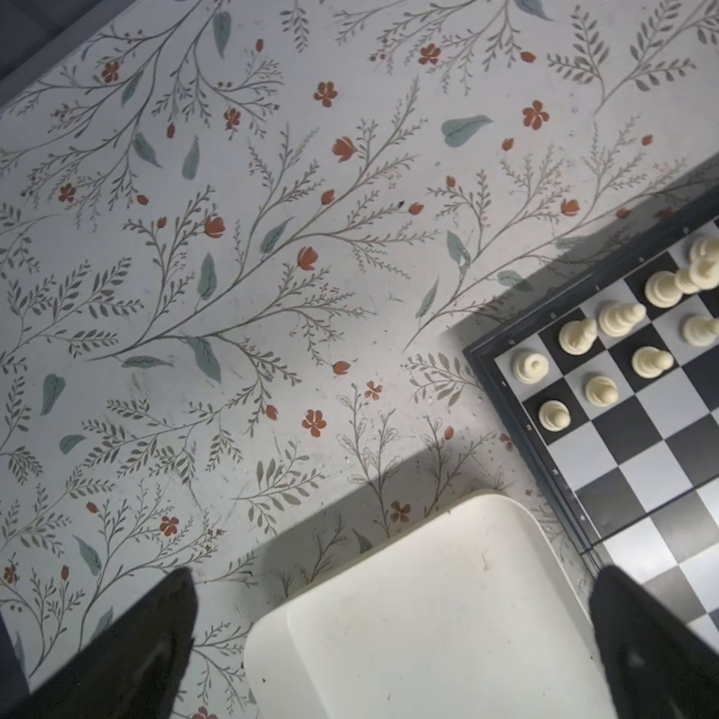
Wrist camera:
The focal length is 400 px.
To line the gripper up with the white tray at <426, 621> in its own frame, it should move 2 centimeters to the right and 16 centimeters down.
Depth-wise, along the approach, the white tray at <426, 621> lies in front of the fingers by 10 centimeters.
